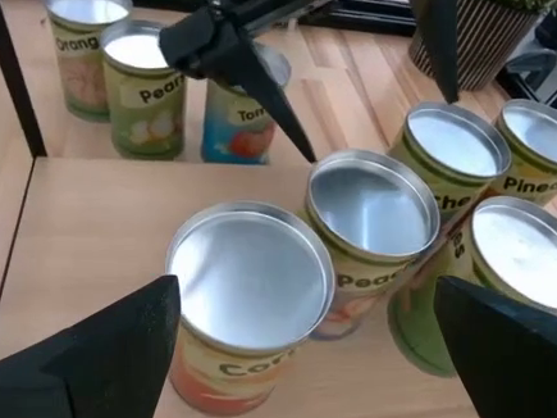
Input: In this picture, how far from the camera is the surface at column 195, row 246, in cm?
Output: 17.1 cm
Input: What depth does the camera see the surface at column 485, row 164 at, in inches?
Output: 9.8 in
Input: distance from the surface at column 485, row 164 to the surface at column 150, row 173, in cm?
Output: 23.0 cm
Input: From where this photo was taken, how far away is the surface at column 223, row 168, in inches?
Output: 13.2 in
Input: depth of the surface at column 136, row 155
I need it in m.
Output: 0.367 m
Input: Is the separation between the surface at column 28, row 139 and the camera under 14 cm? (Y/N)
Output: N
